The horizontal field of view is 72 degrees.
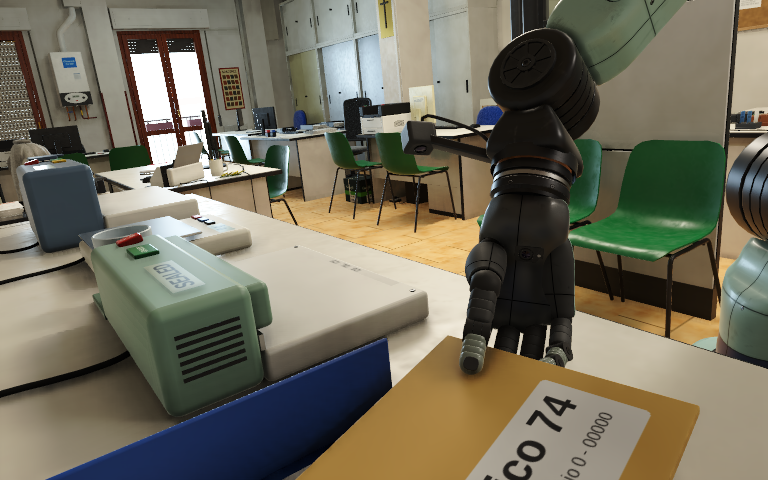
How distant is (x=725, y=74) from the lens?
2.071m

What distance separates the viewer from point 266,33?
371.59 inches

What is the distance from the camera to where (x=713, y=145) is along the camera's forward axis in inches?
82.41

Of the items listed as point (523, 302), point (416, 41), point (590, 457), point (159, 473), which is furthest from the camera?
point (416, 41)

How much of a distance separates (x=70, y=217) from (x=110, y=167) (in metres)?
5.564

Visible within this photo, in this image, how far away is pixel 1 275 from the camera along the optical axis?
2.811 feet

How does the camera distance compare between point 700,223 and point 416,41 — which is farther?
point 416,41

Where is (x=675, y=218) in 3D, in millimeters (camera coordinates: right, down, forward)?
(1224, -90, 2226)

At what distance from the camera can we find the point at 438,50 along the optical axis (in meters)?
6.168

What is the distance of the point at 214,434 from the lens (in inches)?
11.89

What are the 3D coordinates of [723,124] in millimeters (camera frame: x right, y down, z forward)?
(1356, -461, 2117)

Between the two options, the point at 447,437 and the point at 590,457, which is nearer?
the point at 590,457

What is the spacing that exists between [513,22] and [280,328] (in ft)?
11.554

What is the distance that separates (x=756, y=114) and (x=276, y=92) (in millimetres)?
8270

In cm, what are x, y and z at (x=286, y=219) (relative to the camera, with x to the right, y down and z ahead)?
(-95.5, -20.1, 519.2)

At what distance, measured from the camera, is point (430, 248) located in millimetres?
3799

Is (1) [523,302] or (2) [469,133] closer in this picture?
(1) [523,302]

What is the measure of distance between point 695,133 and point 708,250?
0.499 m

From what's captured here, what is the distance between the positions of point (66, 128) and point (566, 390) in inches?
274.75

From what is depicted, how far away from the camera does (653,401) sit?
11.33 inches

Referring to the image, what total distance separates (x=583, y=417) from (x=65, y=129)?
22.959ft

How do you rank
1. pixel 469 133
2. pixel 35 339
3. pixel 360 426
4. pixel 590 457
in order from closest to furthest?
1. pixel 590 457
2. pixel 360 426
3. pixel 35 339
4. pixel 469 133

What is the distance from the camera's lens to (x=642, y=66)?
231.8 cm
